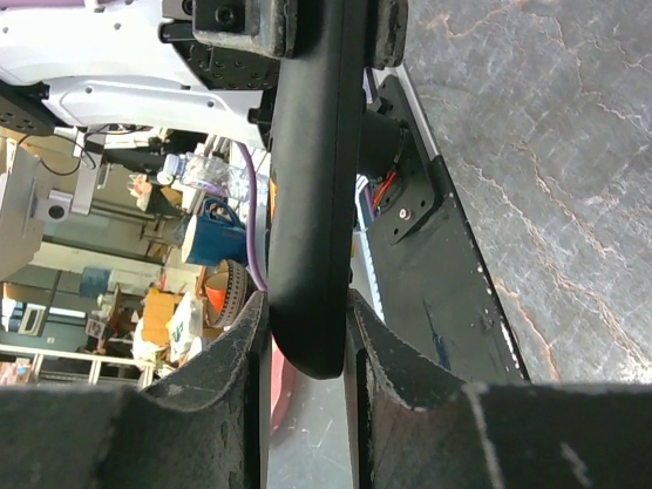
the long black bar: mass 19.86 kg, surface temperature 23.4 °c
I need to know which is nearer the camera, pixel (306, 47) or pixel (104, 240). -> Closer: pixel (306, 47)
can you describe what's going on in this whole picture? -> a dark gripper at the bottom of the view is up against the rounded end of a long black bar, with white and black machine parts around it. a grey floor with cracks or veins runs along the right side. the left side shows a messy room, tilted sideways, with a blue container, cables and piles of stuff.
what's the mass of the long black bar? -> the long black bar has a mass of 19.86 kg.
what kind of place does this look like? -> a cluttered workshop or lab
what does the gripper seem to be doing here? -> gripping or touching a black bar
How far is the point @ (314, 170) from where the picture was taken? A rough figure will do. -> About 10 cm from the camera.
